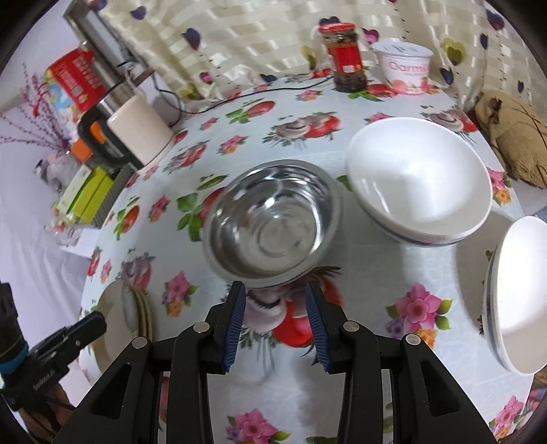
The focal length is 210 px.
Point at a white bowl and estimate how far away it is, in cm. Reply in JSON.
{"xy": [416, 178], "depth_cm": 13.6}
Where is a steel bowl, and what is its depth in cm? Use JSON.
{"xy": [272, 224], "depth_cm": 22.1}
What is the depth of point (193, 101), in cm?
48.8
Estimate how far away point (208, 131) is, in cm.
41.7
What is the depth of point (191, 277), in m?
0.227
